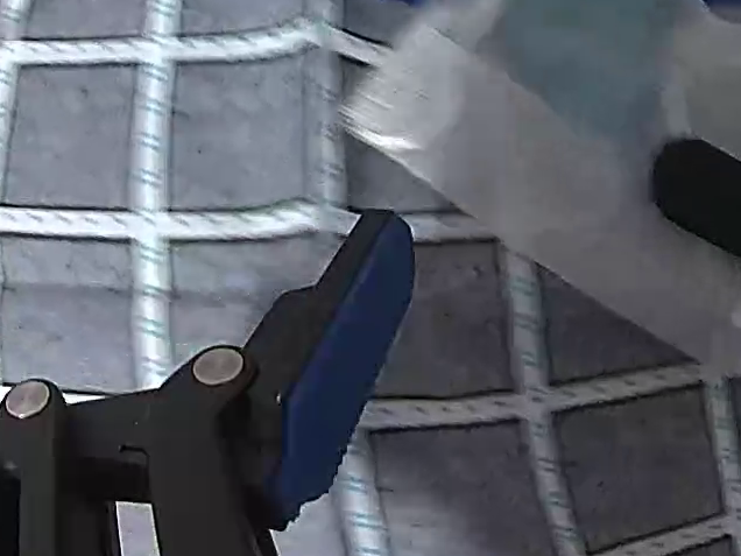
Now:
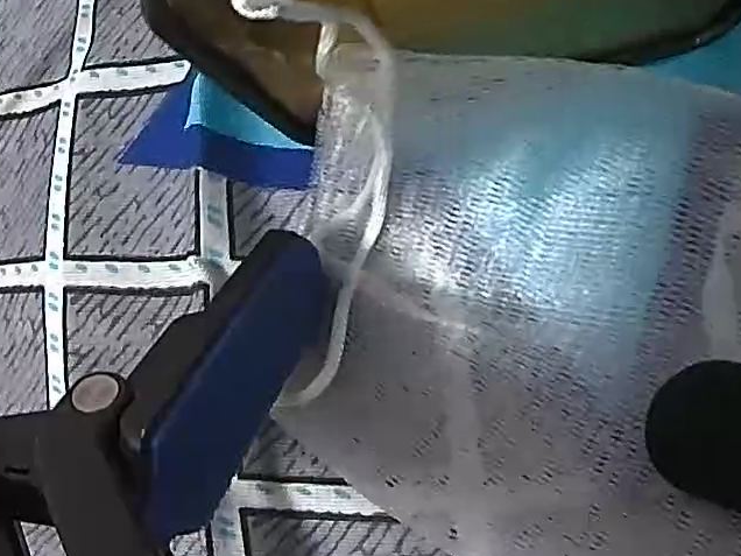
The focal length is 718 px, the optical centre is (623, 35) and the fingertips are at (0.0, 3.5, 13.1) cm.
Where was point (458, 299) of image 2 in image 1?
[534, 69]
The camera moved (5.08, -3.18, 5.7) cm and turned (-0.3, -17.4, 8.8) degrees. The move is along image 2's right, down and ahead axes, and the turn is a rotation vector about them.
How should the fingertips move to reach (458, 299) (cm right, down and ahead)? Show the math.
Same point in image 1: (534, 69)
Lens distortion: noticeable, but triangulation still works here
Corrected for the turn = (534, 69) rotated by (0.3, 17.4, -8.8) degrees = (759, 62)
Parallax in x = 759 - 458 = 301 px
Pixels from centre = 759 - 623 = 136 px
Depth = (focal length · move right - pixels from centre · move ahead) / parallax = (718 · 5.08 - 136 · 5.7) / 301 = (3647.44 - 775.2) / 301 = 2872.24 / 301 = 9.5 cm
Right of the camera ≈ -2.4 cm
Down from the camera ≈ 3.8 cm
From the fingertips = (right, down, depth) - fingertips = (-2.4, 3.8, 9.5) - (0.0, 3.5, 13.1) = (-2.4, 0.3, -3.6) cm
Between the fingers? maybe
